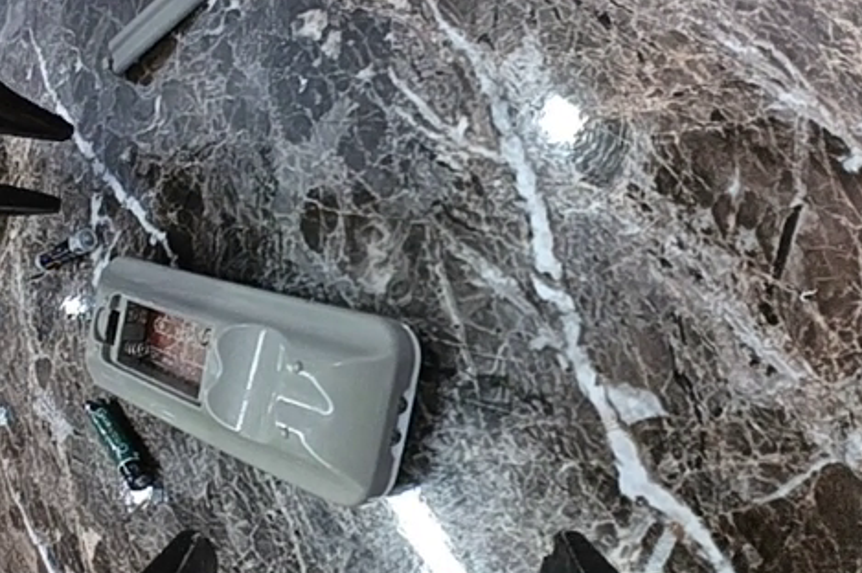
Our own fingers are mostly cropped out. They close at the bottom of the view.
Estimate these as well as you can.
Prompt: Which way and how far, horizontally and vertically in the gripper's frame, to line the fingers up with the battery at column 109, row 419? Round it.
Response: Left by 10 centimeters and down by 7 centimeters.

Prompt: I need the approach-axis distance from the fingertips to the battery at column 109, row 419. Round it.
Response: Roughly 11 centimeters.

